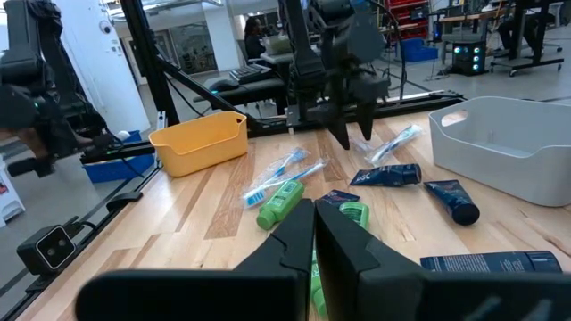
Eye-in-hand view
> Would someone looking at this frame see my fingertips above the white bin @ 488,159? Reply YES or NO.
NO
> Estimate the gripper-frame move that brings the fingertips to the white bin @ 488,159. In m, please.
0.257 to the right, 0.074 down, 0.260 forward
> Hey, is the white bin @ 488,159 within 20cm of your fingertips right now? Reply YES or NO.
NO
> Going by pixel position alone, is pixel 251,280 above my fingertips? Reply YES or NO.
NO
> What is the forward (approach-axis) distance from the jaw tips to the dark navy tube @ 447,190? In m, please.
0.237
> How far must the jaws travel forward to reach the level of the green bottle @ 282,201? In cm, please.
26.3
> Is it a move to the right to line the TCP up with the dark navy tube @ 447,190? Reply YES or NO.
YES
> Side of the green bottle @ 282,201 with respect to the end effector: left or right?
left
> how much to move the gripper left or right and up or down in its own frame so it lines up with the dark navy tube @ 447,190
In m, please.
0.197 to the right, 0.108 down
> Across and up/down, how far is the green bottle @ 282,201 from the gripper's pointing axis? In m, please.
0.016 to the left, 0.139 down
